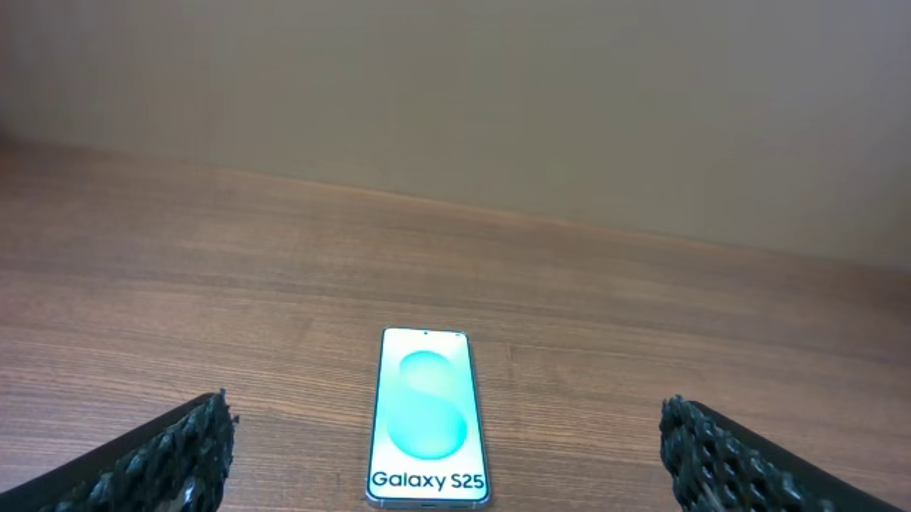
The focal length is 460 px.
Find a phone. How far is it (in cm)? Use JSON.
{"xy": [429, 457], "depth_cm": 27.5}
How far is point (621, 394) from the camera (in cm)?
35.8
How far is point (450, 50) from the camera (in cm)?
53.5
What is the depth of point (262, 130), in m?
0.58
